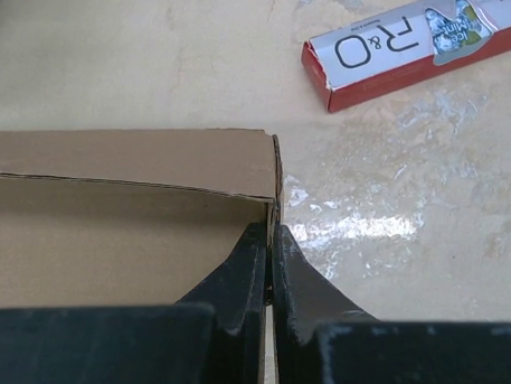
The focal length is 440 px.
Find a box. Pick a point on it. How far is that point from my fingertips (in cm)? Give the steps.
Where the fingertips would meet: at (268, 234), depth: about 14.9 cm
Box: at (451, 29), depth: about 32.9 cm
Forward = object depth - fingertip depth = 32.9 - 14.9 = 18.0 cm
Right of the fingertips: about 13.6 cm
Down from the fingertips: about -13.2 cm
Straight-line distance = sqrt(forward^2 + right^2 + down^2) = sqrt(18.0^2 + 13.6^2 + (-13.2)^2) = 26.1 cm
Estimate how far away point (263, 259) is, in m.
0.110
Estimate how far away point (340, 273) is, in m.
0.328
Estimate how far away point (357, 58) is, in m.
0.323
